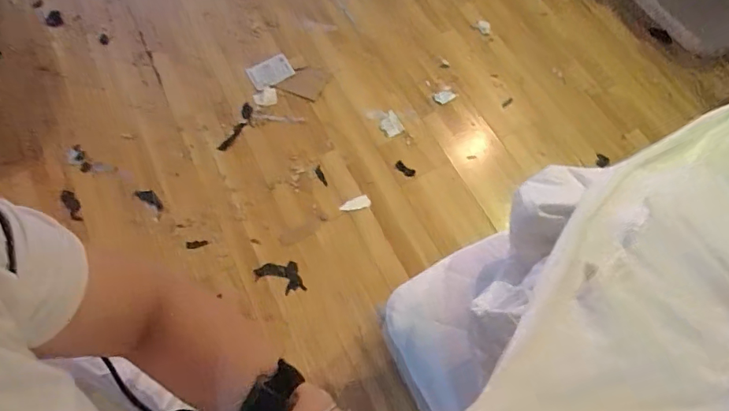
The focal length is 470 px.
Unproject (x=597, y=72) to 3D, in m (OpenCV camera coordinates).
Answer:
(0.916, -0.524, 1.850)

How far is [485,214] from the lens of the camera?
5.230 ft

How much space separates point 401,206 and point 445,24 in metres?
0.861

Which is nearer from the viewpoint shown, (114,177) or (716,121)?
(716,121)

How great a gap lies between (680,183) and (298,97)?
126.1 centimetres

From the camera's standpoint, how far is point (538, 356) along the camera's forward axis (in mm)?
465

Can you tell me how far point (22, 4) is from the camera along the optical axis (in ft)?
5.048

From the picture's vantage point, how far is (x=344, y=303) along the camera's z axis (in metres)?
1.437

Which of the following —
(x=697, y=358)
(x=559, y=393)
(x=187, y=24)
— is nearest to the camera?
(x=559, y=393)

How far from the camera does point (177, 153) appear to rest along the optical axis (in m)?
1.540

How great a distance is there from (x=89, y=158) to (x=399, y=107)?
1092mm

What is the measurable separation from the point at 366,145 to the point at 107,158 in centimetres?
88.1

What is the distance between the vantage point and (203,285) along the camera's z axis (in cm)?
143.6

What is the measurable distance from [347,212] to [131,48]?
0.958 meters

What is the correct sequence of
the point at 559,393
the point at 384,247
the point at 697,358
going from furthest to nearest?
1. the point at 384,247
2. the point at 697,358
3. the point at 559,393

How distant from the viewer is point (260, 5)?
1.801 m

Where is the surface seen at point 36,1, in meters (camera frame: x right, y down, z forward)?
(-1.125, -0.697, 1.570)

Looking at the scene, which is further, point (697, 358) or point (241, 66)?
point (241, 66)

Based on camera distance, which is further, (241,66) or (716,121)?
(241,66)

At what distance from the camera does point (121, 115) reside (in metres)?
1.577

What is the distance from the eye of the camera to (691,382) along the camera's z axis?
1.768ft

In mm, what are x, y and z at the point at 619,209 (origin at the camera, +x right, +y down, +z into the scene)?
(382, 6, 705)

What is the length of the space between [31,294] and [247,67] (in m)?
1.580
